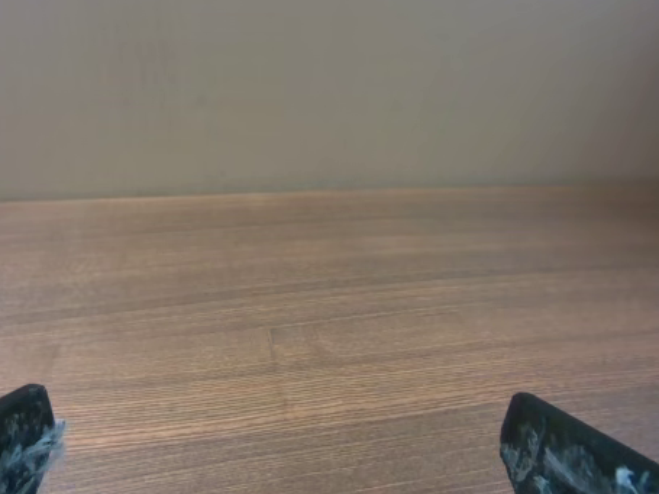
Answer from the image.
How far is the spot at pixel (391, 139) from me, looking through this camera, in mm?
668 mm.

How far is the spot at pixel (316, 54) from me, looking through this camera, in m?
0.582 m.

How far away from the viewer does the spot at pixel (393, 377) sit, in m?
0.357 m.

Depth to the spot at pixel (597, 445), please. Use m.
0.074 m.

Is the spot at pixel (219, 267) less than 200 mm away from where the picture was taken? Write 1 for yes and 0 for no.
0

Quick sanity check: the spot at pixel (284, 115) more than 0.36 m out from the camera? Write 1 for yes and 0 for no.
1

